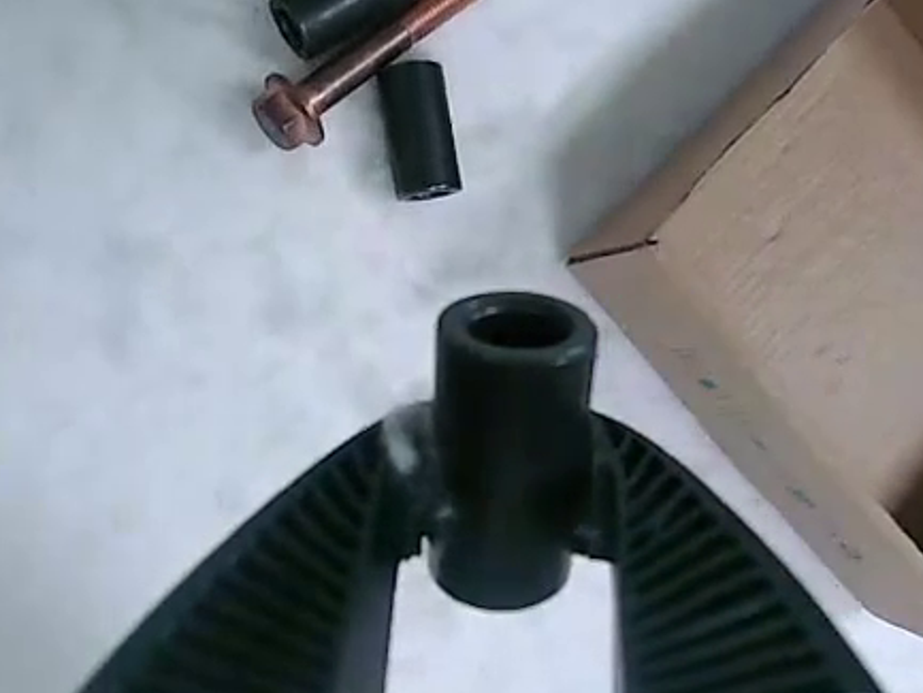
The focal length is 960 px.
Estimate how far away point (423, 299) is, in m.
0.253
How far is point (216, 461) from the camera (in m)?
0.232
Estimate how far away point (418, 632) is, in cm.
24.2
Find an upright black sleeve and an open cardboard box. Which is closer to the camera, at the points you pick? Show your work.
Upright black sleeve: pixel (514, 393), depth ≈ 11.2 cm
Open cardboard box: pixel (762, 389), depth ≈ 23.1 cm
Compare the depths: 11.2 < 23.1
Closer to the camera: upright black sleeve
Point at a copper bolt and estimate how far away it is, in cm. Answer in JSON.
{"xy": [371, 47], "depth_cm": 24.3}
